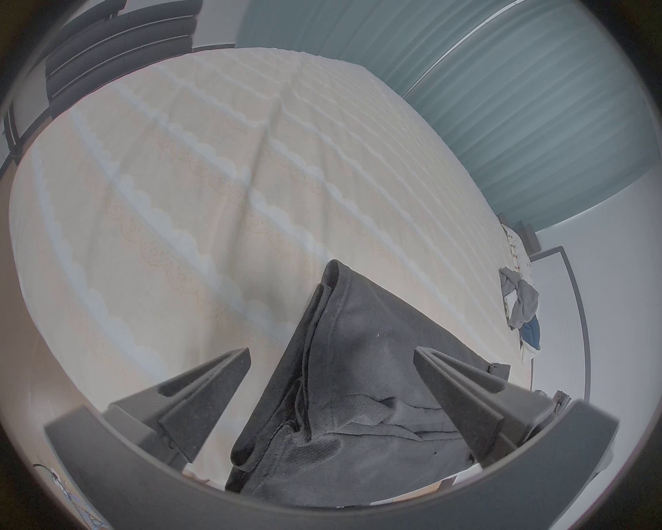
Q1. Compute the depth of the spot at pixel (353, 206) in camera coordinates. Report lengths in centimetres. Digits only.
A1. 20.7

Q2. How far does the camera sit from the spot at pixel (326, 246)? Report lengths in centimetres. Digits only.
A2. 16.9

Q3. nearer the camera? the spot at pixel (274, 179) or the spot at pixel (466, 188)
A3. spot at pixel (274, 179)

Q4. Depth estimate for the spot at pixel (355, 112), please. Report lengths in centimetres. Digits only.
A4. 31.6

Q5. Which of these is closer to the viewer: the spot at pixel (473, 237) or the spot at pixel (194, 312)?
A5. spot at pixel (194, 312)

